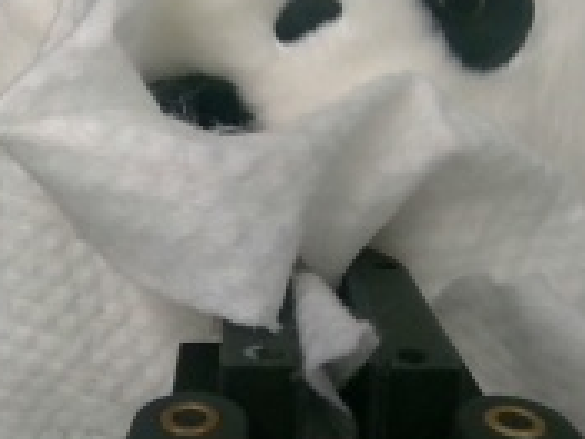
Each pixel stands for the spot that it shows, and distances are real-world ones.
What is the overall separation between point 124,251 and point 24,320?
2.1 cm

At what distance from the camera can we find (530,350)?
0.326ft

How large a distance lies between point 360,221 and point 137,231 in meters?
0.03

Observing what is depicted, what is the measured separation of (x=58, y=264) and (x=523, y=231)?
62 mm

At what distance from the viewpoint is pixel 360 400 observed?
0.08m

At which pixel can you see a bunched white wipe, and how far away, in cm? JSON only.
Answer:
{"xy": [177, 201], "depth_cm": 8.3}

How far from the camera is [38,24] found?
0.10m

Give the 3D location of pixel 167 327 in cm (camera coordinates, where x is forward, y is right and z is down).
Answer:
(9.7, -1.7, 1.5)

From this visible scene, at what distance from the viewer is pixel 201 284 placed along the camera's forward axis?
86mm

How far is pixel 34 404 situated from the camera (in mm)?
101

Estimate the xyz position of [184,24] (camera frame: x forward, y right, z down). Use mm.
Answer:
(101, -15, -27)

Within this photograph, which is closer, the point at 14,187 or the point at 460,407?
the point at 460,407

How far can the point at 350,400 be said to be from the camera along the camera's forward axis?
0.08 m

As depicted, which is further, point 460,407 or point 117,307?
point 117,307

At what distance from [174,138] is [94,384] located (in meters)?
0.04

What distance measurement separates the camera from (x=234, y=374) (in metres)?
0.07

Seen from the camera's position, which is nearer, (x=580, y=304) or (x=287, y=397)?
(x=287, y=397)

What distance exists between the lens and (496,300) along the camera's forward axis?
0.10 m
